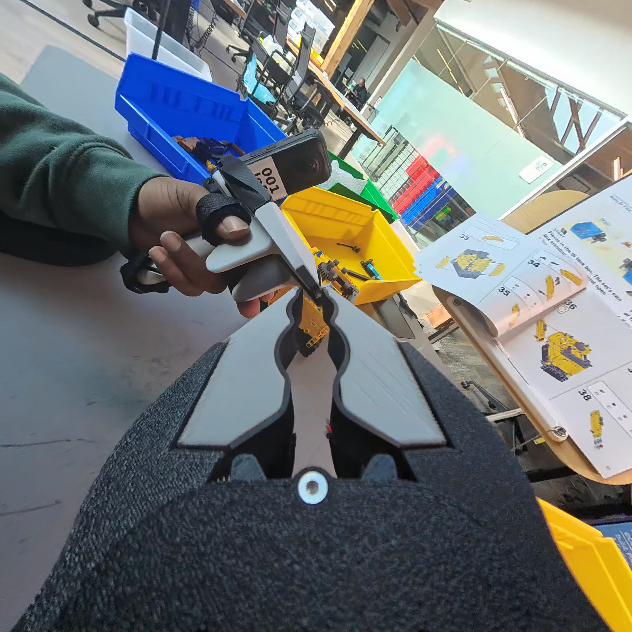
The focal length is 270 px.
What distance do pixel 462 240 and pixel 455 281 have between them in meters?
0.080

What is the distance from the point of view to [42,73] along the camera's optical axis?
385mm

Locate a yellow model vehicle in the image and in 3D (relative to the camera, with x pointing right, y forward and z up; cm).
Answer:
(312, 328), at (-0.4, 34.1, -1.6)

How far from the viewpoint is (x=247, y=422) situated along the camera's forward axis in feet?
0.222

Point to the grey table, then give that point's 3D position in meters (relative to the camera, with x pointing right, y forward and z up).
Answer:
(85,342), at (-0.194, 0.223, -0.022)

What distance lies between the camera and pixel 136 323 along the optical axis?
25.8 cm

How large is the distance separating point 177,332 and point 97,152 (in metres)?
0.164

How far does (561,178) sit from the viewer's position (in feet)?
10.901

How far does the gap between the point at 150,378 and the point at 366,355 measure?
226 millimetres

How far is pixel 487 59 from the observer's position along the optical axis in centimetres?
399.5

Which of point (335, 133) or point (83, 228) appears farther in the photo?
point (335, 133)

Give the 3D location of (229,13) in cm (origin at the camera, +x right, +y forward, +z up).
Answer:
(-68.7, 211.5, 241.1)

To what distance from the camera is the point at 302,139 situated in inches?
9.07

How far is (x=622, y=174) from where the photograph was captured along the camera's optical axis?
11.126ft

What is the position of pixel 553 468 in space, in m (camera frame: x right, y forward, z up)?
(1.367, 1.525, -0.879)

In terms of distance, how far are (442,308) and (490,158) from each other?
2885 millimetres

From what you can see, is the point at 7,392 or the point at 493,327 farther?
the point at 493,327

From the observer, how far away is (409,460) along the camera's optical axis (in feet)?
0.198

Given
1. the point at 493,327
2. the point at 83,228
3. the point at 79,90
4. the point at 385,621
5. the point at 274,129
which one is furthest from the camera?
the point at 274,129
